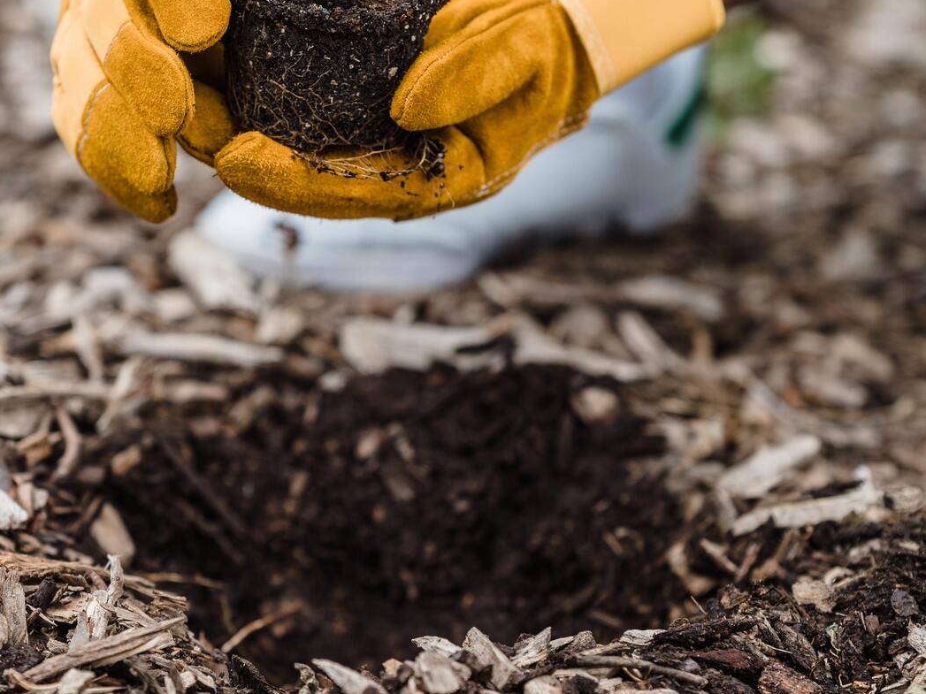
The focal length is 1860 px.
Query: Where along the depth axis is the yellow leather glove at (514, 50), counting from the camera? Roughly is fine.
Result: approx. 32 inches
Query: Depth of the wood chip at (813, 508) from the viewer? Roughly is fine.
Result: approx. 34 inches
Query: i need the depth for the soil clump at (323, 29)
Roughly is fine.
Result: approx. 30 inches
Query: What's the distance from my viewpoint to point (92, 394)? Roughly is fine.
Result: approx. 37 inches
Query: So how far away from us is point (340, 539) in this picture? Roughly is fine.
Result: approx. 36 inches
Query: Report the depth value at point (405, 520). Roughly is fine.
Result: approx. 36 inches
